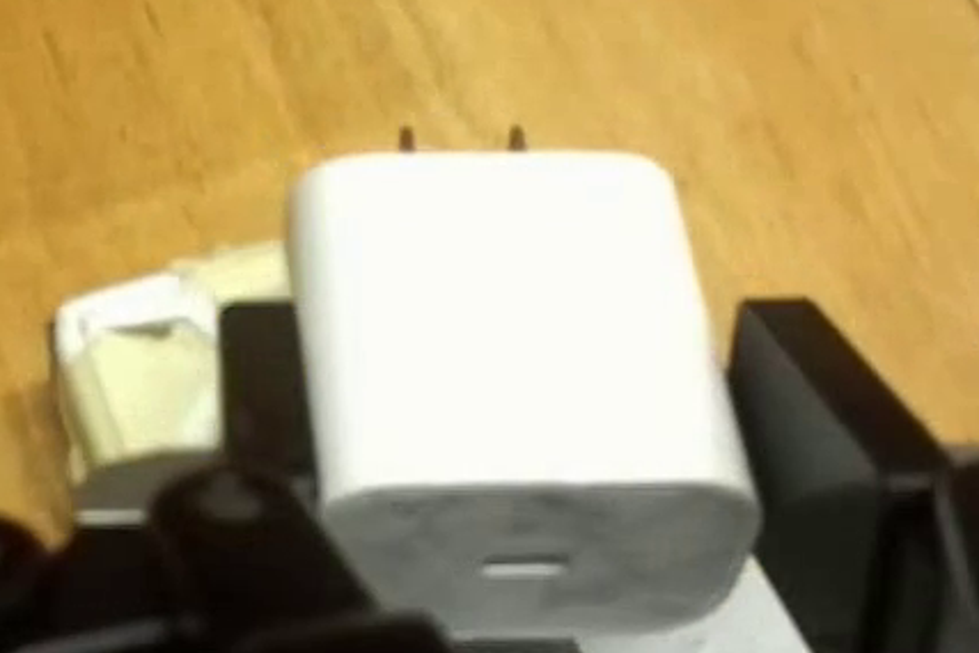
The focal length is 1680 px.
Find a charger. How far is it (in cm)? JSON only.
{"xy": [542, 512], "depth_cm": 15.5}
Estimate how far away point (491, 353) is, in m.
0.161
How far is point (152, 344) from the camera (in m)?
0.233
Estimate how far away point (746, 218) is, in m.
0.249
